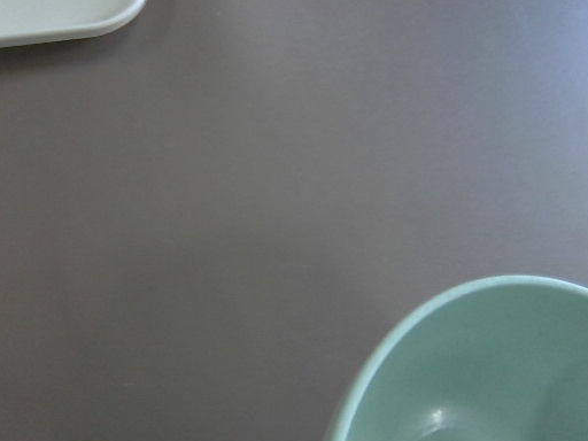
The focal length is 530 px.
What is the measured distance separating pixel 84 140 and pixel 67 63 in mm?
42

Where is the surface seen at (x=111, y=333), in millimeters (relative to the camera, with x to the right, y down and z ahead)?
(-77, 48, 224)

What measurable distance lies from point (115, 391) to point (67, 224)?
74mm

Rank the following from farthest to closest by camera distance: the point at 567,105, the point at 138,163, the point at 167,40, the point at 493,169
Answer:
the point at 567,105
the point at 493,169
the point at 167,40
the point at 138,163

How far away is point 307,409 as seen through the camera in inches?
9.37

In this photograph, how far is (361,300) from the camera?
258mm

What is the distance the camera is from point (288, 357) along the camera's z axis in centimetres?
24.2

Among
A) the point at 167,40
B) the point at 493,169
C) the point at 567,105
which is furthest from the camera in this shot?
the point at 567,105

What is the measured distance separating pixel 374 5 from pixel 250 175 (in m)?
0.136

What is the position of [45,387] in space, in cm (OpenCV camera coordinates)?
(-10.0, 6.7, 21.2)

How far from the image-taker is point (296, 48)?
290 millimetres

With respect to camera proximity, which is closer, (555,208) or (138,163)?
(138,163)

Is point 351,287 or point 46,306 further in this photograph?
point 351,287

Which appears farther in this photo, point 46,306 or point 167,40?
point 167,40

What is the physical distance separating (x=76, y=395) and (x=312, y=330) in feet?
0.343

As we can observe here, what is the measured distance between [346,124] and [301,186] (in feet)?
0.148

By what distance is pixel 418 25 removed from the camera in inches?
12.57

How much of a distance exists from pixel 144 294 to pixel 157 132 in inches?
3.08

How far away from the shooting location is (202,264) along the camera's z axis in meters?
0.242

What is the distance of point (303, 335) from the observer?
246 mm

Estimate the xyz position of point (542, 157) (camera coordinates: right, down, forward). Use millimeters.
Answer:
(145, -37, 317)

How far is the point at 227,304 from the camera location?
0.240 meters

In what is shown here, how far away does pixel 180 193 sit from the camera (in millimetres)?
249
